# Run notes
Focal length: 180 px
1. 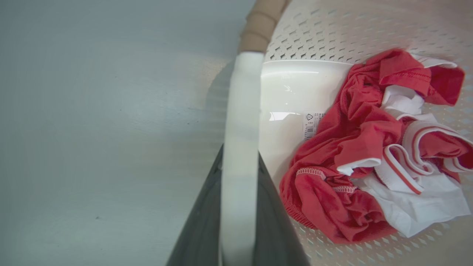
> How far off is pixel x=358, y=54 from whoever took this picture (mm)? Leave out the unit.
189
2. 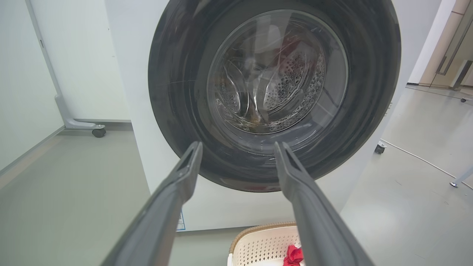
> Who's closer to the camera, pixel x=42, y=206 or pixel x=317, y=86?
pixel x=317, y=86
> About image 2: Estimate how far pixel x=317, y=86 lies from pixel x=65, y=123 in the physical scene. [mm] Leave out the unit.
1271
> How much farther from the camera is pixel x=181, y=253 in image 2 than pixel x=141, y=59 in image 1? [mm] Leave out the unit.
352
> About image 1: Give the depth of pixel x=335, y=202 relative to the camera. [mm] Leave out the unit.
171
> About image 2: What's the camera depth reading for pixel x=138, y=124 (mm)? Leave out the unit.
386
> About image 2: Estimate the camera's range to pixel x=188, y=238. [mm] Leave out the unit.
583
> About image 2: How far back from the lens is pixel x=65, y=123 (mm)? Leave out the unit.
965
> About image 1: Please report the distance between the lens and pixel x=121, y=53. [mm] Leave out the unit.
183
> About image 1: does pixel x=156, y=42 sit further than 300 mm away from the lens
No.
